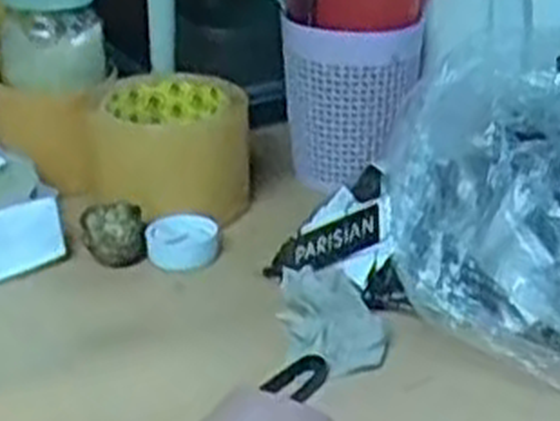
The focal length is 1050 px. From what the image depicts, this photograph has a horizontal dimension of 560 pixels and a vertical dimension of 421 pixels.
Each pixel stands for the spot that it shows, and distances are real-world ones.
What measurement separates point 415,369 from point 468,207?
3.57 inches

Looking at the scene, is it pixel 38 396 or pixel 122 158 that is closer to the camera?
pixel 38 396

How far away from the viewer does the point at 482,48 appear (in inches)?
25.75

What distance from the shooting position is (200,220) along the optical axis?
25.77 inches

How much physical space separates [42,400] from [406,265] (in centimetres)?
19.4

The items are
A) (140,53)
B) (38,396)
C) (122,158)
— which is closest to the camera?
(38,396)

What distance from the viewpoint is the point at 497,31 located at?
2.131 ft

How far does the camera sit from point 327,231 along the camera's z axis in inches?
24.20

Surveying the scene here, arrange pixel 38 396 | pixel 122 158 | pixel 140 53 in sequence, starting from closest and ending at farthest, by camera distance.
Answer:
pixel 38 396
pixel 122 158
pixel 140 53

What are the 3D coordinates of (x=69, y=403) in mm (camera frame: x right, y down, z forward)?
(-101, 94, 535)

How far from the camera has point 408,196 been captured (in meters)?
0.57

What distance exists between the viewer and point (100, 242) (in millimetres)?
632

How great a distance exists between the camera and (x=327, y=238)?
610 millimetres

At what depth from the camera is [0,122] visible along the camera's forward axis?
2.401 feet

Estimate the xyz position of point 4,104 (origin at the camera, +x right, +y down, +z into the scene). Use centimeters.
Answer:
(-18.1, -7.1, 72.7)

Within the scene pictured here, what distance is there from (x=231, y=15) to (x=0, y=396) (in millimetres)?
401

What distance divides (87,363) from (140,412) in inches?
2.17

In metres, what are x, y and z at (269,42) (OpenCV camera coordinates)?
(-0.008, -0.129, 0.809)

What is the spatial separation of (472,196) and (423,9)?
0.20 m

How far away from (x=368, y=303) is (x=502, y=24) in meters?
0.20

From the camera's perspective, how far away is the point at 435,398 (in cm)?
53.0

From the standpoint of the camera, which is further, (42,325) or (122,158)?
(122,158)
